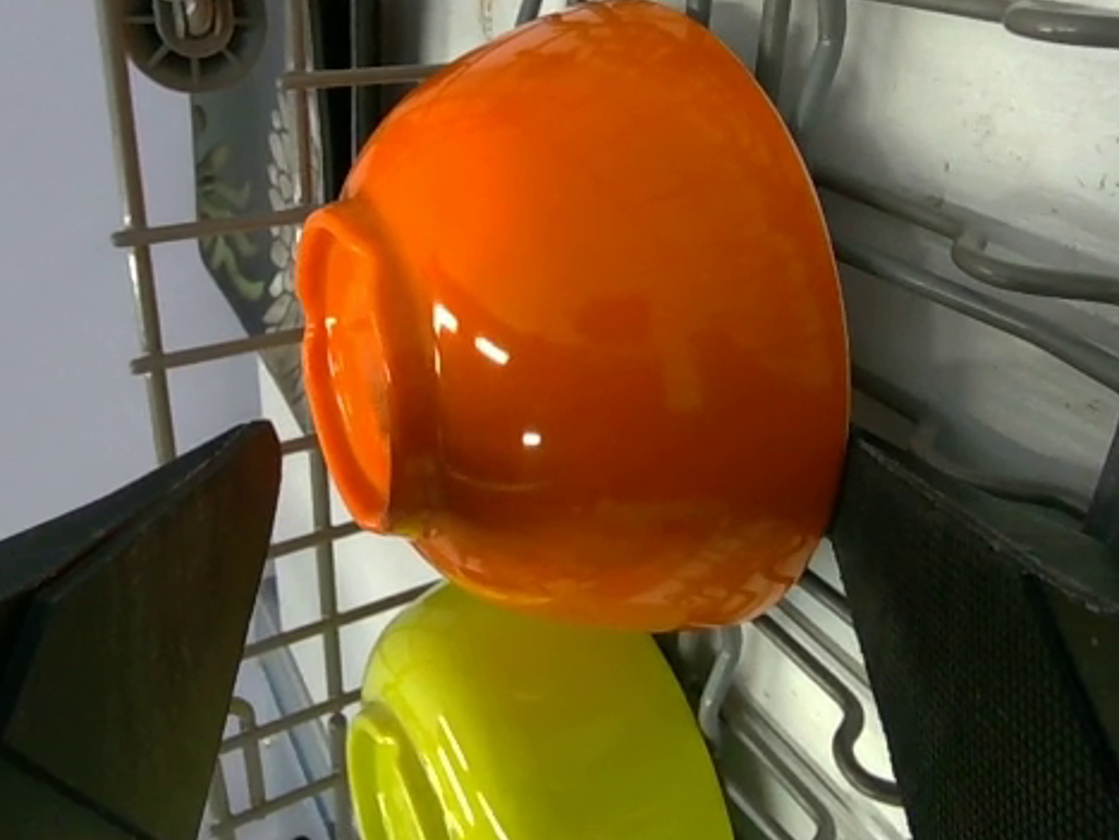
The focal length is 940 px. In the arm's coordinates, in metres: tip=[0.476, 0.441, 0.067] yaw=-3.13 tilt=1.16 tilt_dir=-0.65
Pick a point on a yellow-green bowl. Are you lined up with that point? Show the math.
Yellow-green bowl: pixel (515, 733)
Where the gripper would land if lowered vertically: (543, 407)
Offset right in the image ≈ -0.017 m
Offset up in the image ≈ -0.077 m
Image right, in the arm's axes = (cos(yaw), sin(yaw)) = (cos(-3.13), sin(-3.13)) = (-1.000, -0.012)
Image up, in the arm's axes = (-sin(yaw), cos(yaw)) = (0.012, -1.000)
Move = offset right × image right + offset up × image up = -0.017 × (-1.000, -0.012) + (-0.077) × (0.012, -1.000) = (0.016, 0.077) m
New position = tip + move = (0.476, 0.441) + (0.016, 0.077) = (0.492, 0.518) m
Length of the move = √(0.016² + 0.077²) = 0.079 m
Lined up (within 0.02 m)? 0.079 ≥ 0.02, so no
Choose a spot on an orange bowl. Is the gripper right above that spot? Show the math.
Orange bowl: pixel (567, 274)
Where the gripper would land if lowered vertically: (543, 407)
Offset right in the image ≈ 0.018 m
Offset up in the image ≈ 0.027 m
Image right, in the arm's axes = (cos(yaw), sin(yaw)) = (cos(-3.13), sin(-3.13)) = (-1.000, -0.012)
Image up, in the arm's axes = (-sin(yaw), cos(yaw)) = (0.012, -1.000)
Move = offset right × image right + offset up × image up = 0.018 × (-1.000, -0.012) + 0.027 × (0.012, -1.000) = (-0.018, -0.027) m
New position = tip + move = (0.476, 0.441) + (-0.018, -0.027) = (0.458, 0.414) m
Length of the move = √((-0.018)² + (-0.027)²) = 0.032 m
Lined up (within 0.02 m)? 0.032 ≥ 0.02, so no
